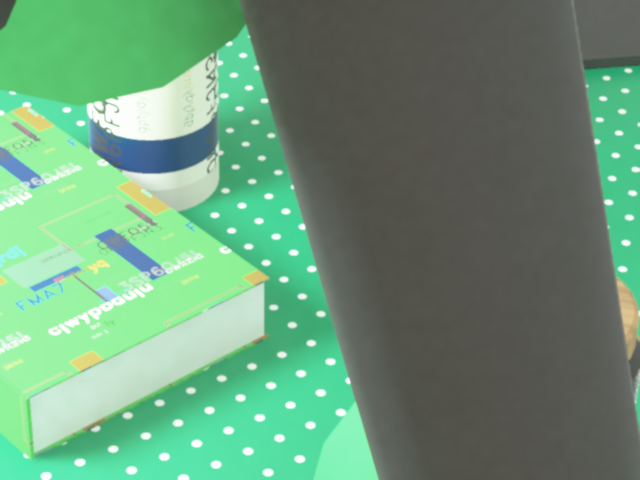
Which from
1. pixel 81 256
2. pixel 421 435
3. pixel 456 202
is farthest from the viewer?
pixel 81 256

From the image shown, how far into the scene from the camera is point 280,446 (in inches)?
35.30

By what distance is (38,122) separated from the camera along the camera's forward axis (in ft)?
3.442

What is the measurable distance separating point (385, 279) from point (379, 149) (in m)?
0.045

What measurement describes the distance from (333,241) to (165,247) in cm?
44.4

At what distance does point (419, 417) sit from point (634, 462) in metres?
0.082

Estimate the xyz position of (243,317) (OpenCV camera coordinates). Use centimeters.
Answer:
(-3.6, 3.7, 94.4)

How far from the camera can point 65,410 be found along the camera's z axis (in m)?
0.889

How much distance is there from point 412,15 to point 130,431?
0.479 metres

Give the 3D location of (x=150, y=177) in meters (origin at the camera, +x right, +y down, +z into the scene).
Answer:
(-0.088, -0.032, 1.031)

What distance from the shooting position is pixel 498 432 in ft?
1.809

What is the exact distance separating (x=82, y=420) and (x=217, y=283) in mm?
92

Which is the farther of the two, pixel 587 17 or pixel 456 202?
pixel 587 17

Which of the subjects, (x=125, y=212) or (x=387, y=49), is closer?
(x=387, y=49)

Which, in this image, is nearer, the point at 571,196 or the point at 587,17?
the point at 571,196

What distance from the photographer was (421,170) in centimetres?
48.7

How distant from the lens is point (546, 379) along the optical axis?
0.543 meters

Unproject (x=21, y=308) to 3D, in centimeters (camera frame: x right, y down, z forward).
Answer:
(-13.8, 3.2, 91.7)

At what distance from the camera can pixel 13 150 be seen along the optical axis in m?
1.026

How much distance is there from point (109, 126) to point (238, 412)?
0.615 feet

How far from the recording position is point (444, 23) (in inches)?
18.12

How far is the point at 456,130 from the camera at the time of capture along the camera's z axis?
1.578 ft

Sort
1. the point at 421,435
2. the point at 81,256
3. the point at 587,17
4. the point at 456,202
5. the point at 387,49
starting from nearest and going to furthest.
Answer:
the point at 387,49, the point at 456,202, the point at 421,435, the point at 81,256, the point at 587,17
